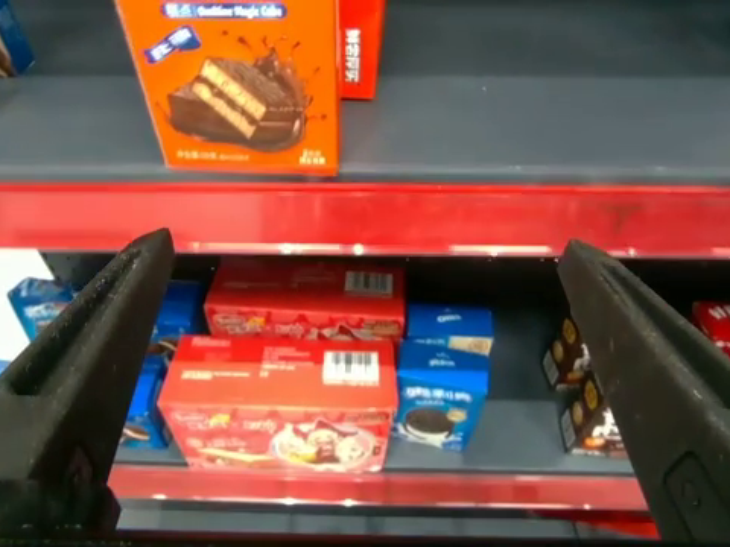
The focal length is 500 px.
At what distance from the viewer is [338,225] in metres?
0.30

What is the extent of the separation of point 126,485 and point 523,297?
612 millimetres

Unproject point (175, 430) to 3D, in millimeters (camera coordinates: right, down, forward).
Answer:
(-203, 169, 515)

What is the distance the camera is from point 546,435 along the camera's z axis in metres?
0.64

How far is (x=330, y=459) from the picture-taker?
55.6 centimetres

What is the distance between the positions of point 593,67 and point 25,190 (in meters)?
0.42

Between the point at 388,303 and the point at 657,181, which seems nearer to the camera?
the point at 657,181

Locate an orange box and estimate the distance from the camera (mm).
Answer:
(247, 84), 252 mm

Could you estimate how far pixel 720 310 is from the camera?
2.087 ft

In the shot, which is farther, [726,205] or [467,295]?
[467,295]

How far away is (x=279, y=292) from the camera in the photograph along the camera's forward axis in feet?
1.91

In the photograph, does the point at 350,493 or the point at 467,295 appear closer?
the point at 350,493

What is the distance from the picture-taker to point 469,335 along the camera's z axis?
0.57 metres

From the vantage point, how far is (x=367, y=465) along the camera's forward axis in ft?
1.87

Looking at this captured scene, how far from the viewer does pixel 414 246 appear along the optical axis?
0.31 m

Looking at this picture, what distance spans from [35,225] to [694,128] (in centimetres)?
42.7

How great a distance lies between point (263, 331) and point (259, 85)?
1.227ft

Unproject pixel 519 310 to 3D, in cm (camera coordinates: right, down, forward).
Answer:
(23.1, 5.6, 76.0)
